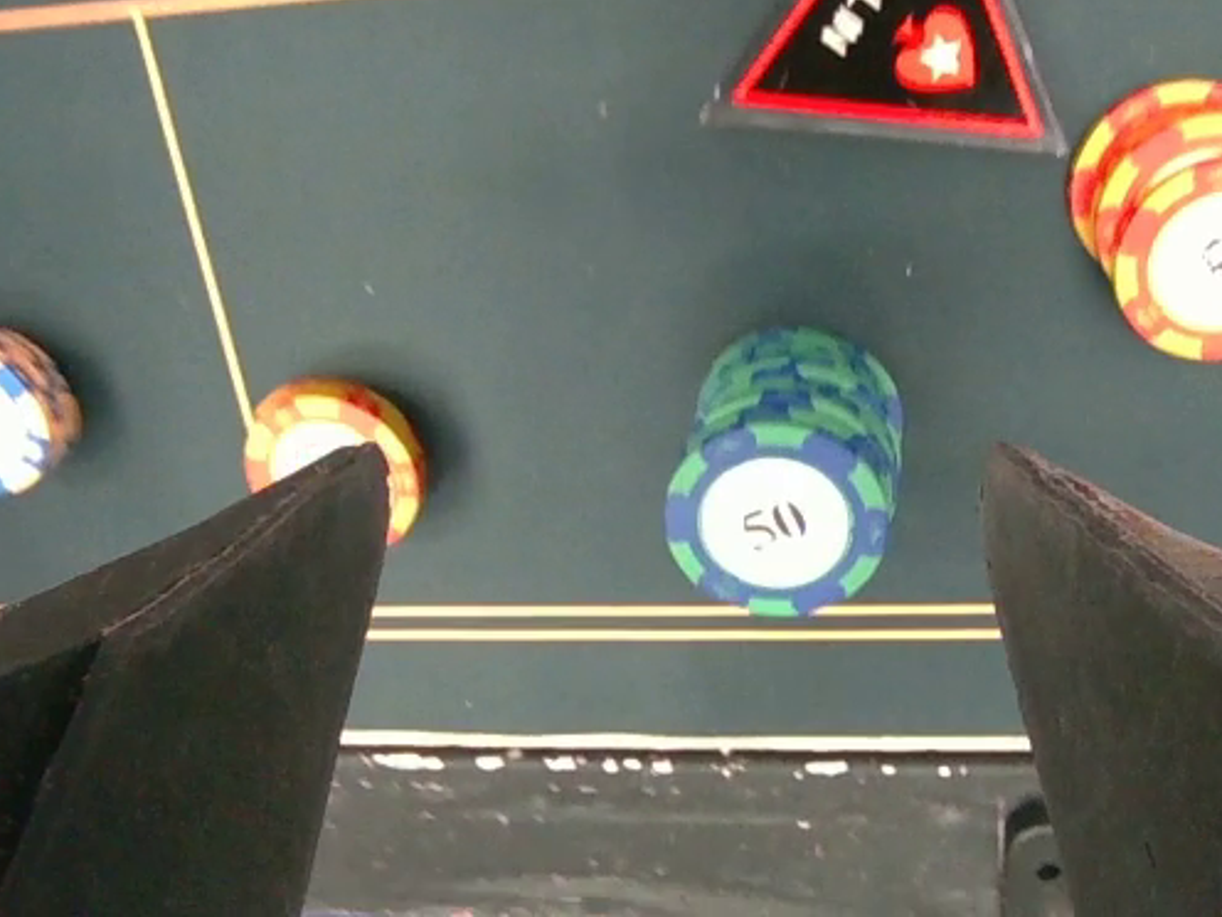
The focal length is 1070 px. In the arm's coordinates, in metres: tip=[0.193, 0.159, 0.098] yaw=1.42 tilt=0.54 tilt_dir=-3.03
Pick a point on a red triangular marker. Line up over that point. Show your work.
Red triangular marker: at (890, 55)
Where the gripper would land: (718, 412)
Gap right in the image ≈ 0.027 m
Gap up in the image ≈ 0.062 m
Image right, in the arm's axes = (cos(yaw), sin(yaw)) = (cos(1.42), sin(1.42)) = (0.150, 0.989)
Image up, in the arm's axes = (-sin(yaw), cos(yaw)) = (-0.989, 0.150)
Move = gap right · image right + gap up · image up = 0.027 · (0.150, 0.989) + 0.062 · (-0.989, 0.150) = (-0.057, 0.036) m
New position = tip + move = (0.193, 0.159) + (-0.057, 0.036) = (0.136, 0.195) m
Distance to move = √((-0.057)² + 0.036²) = 0.067 m
Lined up to begin with (within 0.02 m)? 0.067 ≥ 0.02, so no
